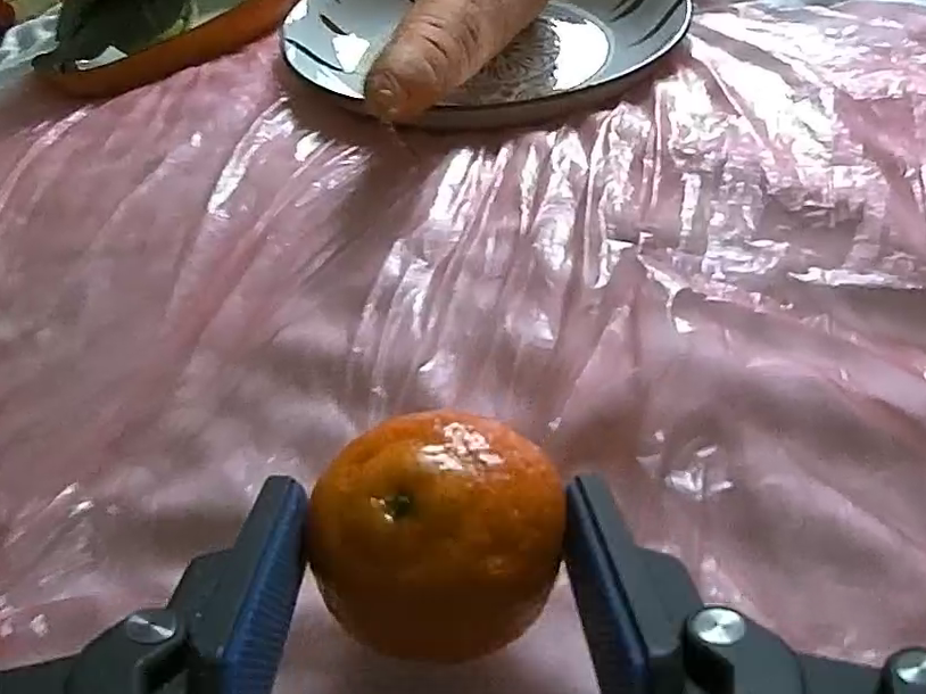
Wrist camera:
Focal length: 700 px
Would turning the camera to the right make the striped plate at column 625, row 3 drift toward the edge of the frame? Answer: No.
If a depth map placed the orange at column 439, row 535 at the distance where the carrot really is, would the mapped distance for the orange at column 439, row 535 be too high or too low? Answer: Too high.
